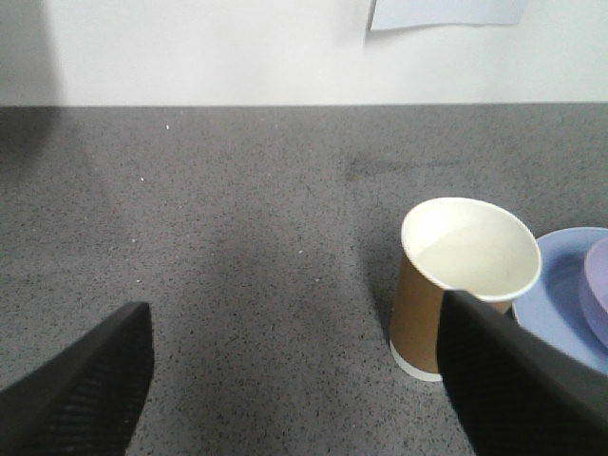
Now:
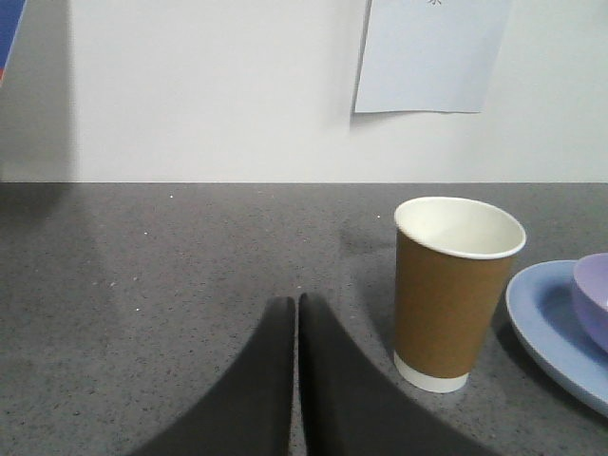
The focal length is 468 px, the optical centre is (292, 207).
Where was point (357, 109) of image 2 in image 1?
[374, 26]
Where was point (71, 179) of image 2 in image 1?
[58, 102]
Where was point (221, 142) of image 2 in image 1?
[219, 62]
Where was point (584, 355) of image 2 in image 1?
[580, 343]
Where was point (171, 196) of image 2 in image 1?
[167, 126]
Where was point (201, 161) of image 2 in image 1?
[198, 83]
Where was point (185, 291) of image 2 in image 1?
[185, 257]
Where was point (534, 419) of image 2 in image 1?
hidden
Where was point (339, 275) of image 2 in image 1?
[342, 236]
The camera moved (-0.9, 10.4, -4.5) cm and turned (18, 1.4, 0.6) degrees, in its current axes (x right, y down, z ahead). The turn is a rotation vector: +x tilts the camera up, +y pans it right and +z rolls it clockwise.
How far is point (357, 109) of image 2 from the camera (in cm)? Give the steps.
Same point in image 1: (374, 26)
Lens distortion: small
Without the rotation = (374, 26) rotated by (-18, -1.4, -0.6) degrees = (356, 181)
Disparity in y = 181 - 109 = 72 px
Pixels from centre = 181 - 207 = -26 px
Depth = (focal length * move down - pixels from centre * move ahead) / disparity = (468 * 10.4 - (-26) * (-4.5)) / 72 = (4867.2 - 117) / 72 = 4750.2 / 72 = 66.0 cm
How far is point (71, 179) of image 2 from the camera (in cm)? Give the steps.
Same point in image 1: (58, 102)
Lens distortion: small
Without the rotation = (58, 102) rotated by (-18, -1.4, -0.6) degrees = (48, 253)
Disparity in y = 253 - 179 = 74 px
Pixels from centre = 253 - 207 = 46 px
Depth = (focal length * move down - pixels from centre * move ahead) / disparity = (468 * 10.4 - 46 * (-4.5)) / 74 = (4867.2 - (-207)) / 74 = 5074.2 / 74 = 68.6 cm
